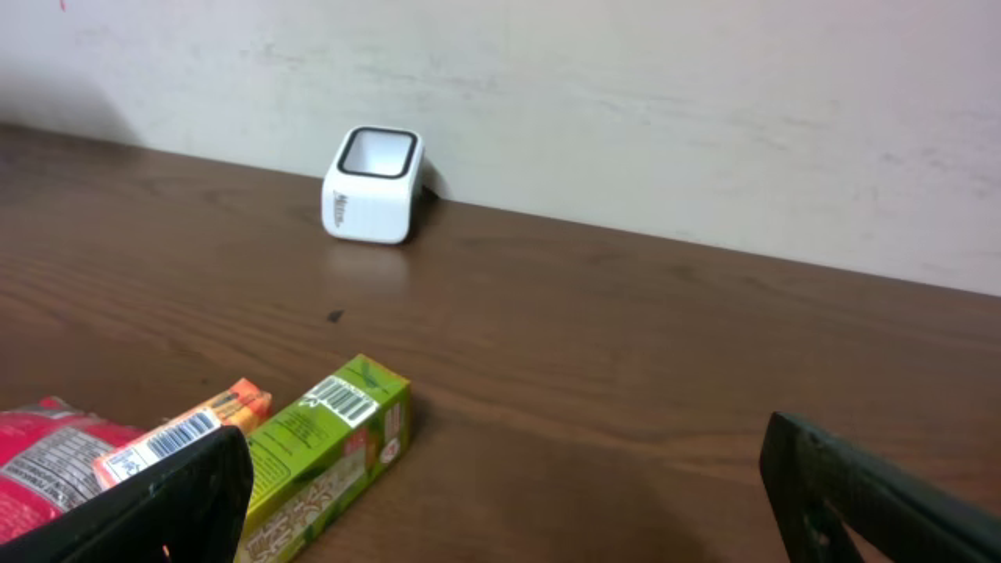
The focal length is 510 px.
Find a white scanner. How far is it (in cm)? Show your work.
Position in the image: (373, 174)
Edges: (325, 178), (420, 190)
Span in the image = √((420 - 325)² + (190 - 178)²) = 96 px
True span ≈ 8.9 cm
Distance = focal length · true span / span in the image = 510 · 8.9 / 96 = 47.3 cm
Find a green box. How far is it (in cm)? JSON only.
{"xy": [329, 444], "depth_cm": 22.1}
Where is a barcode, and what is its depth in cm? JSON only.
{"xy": [341, 398], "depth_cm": 24.5}
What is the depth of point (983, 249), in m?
0.508
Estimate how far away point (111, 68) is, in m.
0.627
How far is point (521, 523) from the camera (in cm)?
26.2
